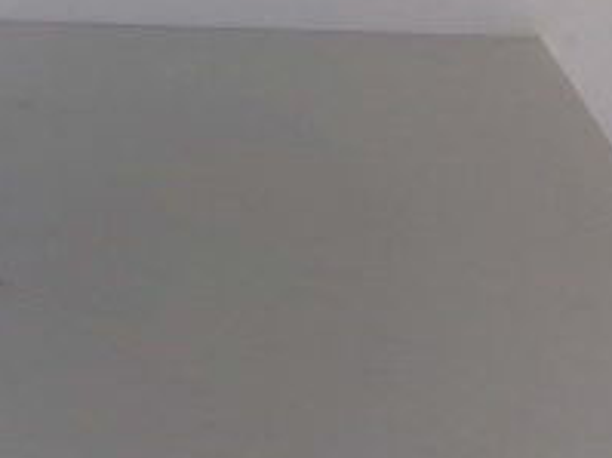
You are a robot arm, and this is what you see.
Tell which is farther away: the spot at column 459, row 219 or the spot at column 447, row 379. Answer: spot at column 459, row 219
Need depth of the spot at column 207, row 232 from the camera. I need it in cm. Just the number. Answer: 48.6
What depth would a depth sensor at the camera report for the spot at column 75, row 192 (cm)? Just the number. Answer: 50.3
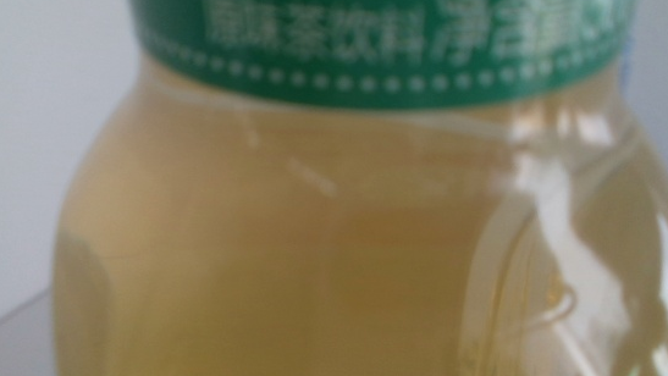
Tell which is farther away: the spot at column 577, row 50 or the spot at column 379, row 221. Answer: spot at column 577, row 50
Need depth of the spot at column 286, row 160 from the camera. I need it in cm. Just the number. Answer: 33.8
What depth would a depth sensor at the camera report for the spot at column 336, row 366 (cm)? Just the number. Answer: 24.5
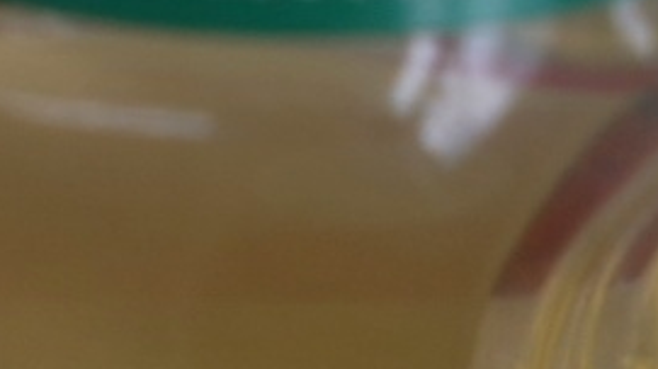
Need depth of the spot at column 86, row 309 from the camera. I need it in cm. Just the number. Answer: 23.0
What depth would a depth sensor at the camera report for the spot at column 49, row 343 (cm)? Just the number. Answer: 22.3
